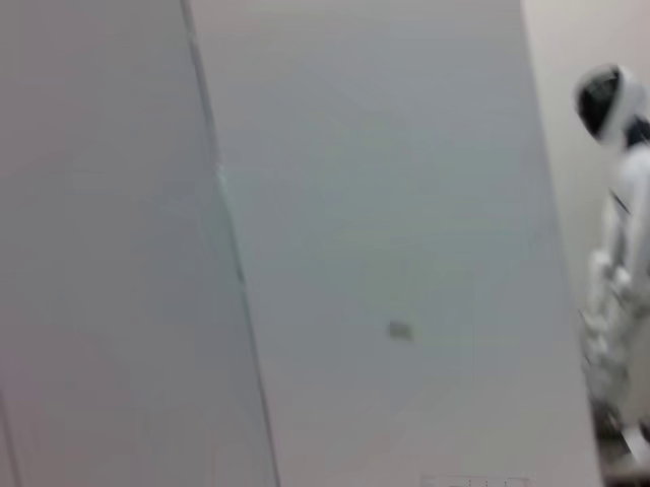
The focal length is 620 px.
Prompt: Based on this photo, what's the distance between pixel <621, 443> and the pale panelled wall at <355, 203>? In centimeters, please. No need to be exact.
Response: Roughly 153 cm.

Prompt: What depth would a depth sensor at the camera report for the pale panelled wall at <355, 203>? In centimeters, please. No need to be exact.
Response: It's 77 cm away.

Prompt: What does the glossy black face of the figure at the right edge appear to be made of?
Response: Smooth, shiny plastic

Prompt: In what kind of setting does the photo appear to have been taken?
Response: The photo appears to have been taken indoors, facing large, flat, pale grey panels.

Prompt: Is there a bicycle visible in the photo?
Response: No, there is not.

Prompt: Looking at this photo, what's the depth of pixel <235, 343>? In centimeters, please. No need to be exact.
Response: I'd say 78 cm.

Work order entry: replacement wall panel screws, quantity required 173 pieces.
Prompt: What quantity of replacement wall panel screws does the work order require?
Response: 173 pieces

